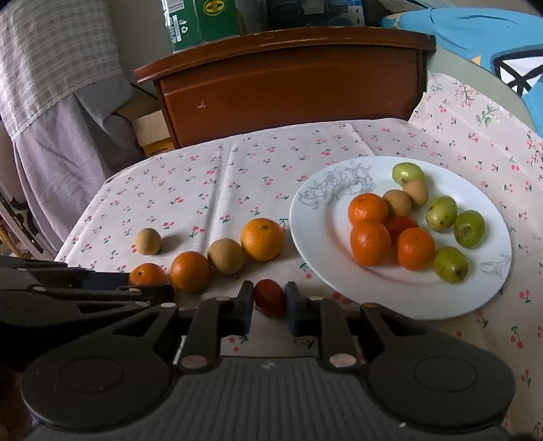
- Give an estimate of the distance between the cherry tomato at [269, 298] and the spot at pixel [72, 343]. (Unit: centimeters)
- About 10.6 cm.
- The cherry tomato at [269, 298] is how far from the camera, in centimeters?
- Around 14.0 cm.
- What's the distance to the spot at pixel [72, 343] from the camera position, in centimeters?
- About 5.1 cm.
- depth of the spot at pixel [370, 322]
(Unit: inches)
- Its depth is about 2.9 in.
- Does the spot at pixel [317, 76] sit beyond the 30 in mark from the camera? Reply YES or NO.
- NO
